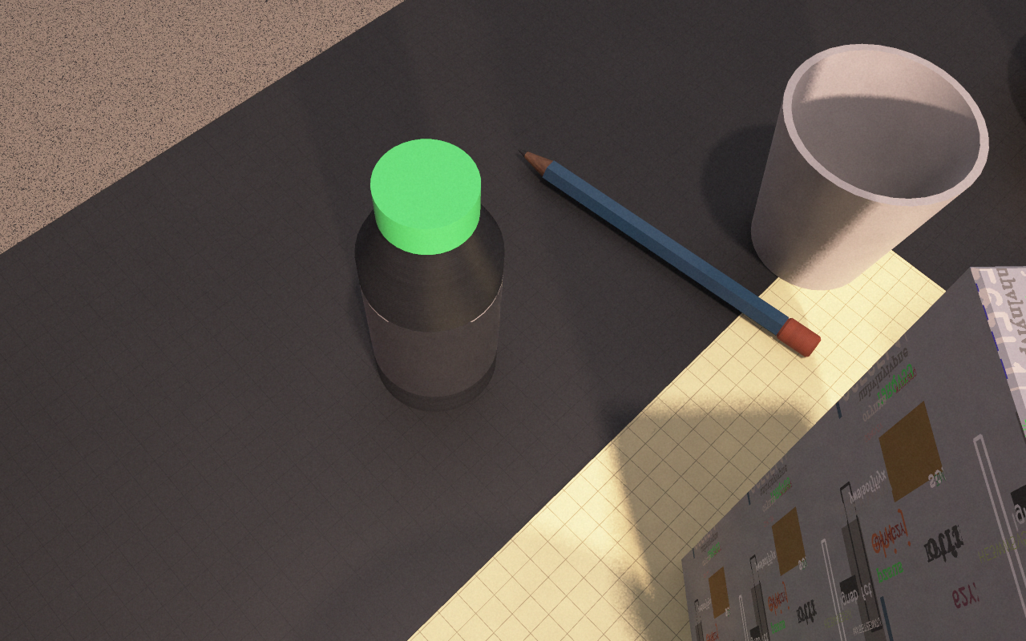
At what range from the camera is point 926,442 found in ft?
0.479

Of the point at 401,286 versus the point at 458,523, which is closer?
the point at 401,286

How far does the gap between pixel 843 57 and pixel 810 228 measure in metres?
0.063

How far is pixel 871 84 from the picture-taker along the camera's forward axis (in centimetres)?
33.3

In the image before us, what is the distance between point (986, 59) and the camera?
0.427 meters

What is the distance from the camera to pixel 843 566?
0.178 m

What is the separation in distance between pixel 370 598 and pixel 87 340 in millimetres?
147

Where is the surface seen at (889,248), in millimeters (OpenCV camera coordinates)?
(140, -27, 330)

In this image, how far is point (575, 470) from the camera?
1.058ft

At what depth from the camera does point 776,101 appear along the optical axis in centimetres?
40.8

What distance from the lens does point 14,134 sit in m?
1.226

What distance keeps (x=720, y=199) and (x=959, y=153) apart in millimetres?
96

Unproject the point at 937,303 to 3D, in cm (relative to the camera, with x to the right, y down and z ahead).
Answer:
(6.8, -0.3, 14.2)

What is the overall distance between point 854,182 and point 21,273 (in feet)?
1.104

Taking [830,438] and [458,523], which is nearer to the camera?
[830,438]

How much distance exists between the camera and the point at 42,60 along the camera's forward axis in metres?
1.289
